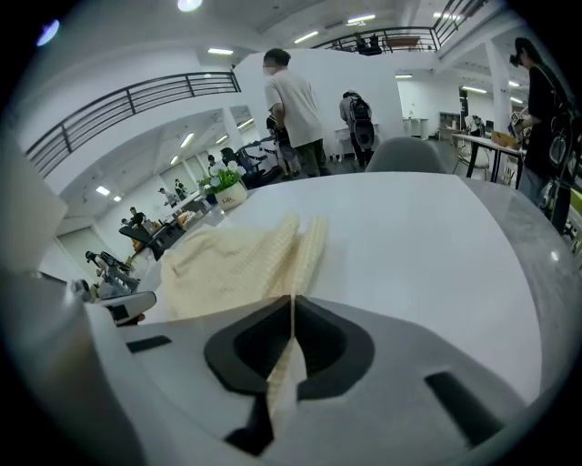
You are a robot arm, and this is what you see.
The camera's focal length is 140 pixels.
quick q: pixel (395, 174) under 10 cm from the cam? No.
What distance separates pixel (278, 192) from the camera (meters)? About 0.490 m.
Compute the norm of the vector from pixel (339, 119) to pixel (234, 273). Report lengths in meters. It comes to 3.838 m.
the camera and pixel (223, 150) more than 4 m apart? No.
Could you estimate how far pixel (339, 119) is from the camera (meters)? I'd say 2.681 m.
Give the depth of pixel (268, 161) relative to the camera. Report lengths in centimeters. Roughly 359.3 cm from the viewpoint.
